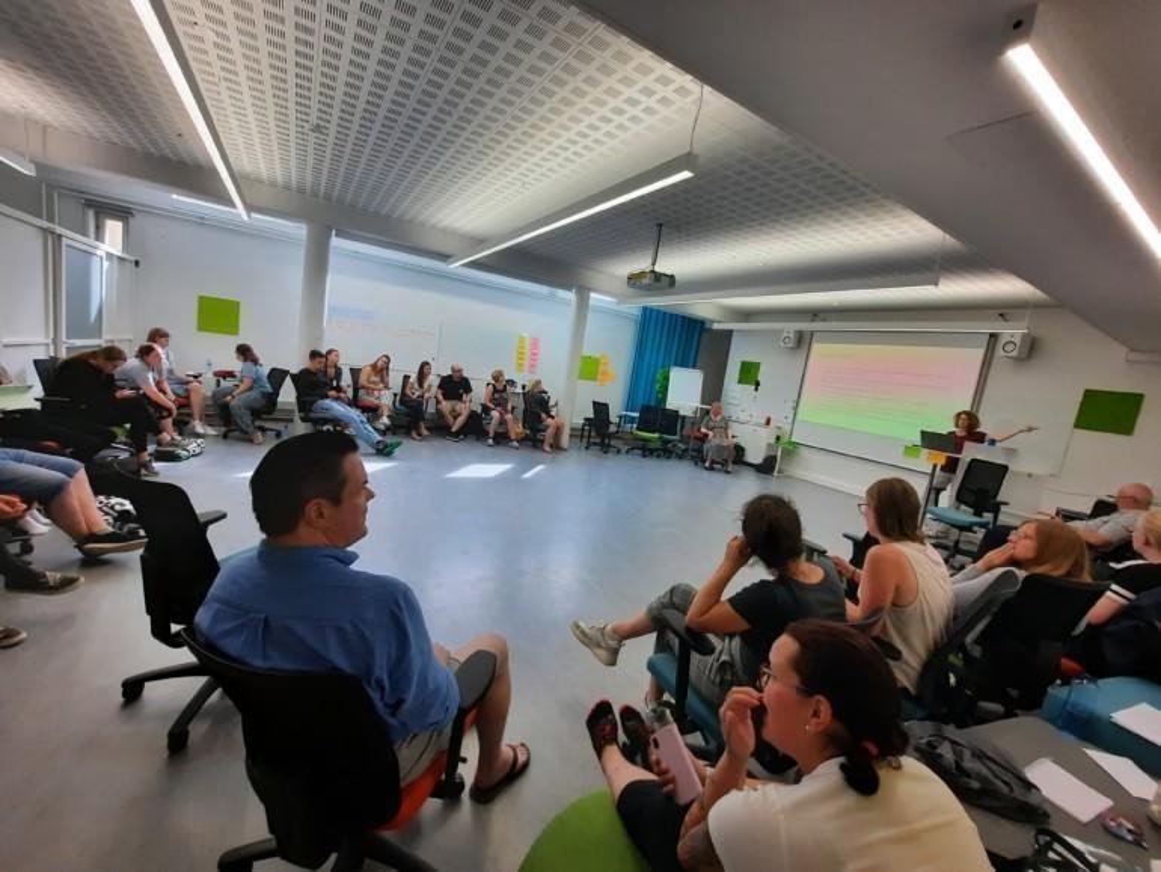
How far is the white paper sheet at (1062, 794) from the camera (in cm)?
120.6
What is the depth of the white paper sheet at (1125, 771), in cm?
129.0
